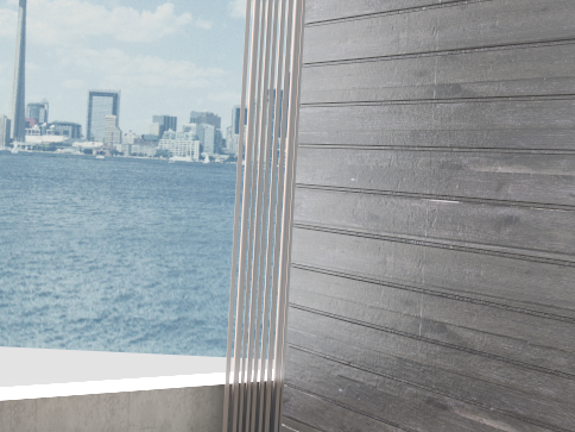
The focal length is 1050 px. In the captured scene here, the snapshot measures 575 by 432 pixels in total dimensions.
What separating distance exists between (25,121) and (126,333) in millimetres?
7174

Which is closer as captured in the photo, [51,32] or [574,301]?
[574,301]

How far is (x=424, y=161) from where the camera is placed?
111 inches

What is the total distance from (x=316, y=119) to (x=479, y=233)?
801 mm

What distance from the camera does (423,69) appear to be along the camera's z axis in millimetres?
2824

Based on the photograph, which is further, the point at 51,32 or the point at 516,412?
the point at 51,32

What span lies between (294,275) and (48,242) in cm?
2986

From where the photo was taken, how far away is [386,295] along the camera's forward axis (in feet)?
9.63

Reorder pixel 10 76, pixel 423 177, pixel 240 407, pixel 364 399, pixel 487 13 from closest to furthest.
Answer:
pixel 487 13, pixel 423 177, pixel 364 399, pixel 240 407, pixel 10 76

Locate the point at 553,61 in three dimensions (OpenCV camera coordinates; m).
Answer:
(0.62, -0.36, 2.44)

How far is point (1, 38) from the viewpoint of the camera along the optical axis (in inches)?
1256

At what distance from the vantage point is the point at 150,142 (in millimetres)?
32273

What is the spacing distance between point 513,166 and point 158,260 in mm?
30317

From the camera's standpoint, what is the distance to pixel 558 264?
2.41 metres

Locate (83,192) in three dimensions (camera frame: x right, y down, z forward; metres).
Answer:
(-6.25, -0.73, 32.27)

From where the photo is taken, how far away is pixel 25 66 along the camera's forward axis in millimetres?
31986

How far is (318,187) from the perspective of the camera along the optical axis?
3233 millimetres

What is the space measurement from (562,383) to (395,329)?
23.9 inches

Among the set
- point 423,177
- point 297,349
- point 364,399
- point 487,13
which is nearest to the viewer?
point 487,13

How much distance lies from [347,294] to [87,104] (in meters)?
29.9

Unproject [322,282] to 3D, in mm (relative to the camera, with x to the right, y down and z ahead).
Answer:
(106, 201, 3197)

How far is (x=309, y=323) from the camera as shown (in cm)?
325

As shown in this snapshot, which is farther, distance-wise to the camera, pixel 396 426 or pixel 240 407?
pixel 240 407
